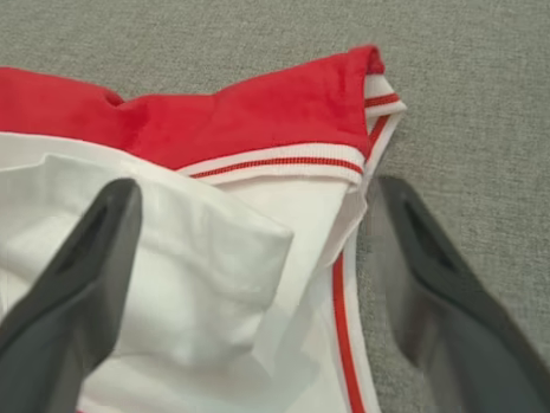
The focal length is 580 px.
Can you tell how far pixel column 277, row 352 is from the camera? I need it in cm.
16.1
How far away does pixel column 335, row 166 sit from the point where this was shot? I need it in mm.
181
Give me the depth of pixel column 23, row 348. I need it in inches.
2.8
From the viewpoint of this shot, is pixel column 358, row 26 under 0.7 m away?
Yes
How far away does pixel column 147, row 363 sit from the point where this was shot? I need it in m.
0.164
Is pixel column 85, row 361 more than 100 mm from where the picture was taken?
No
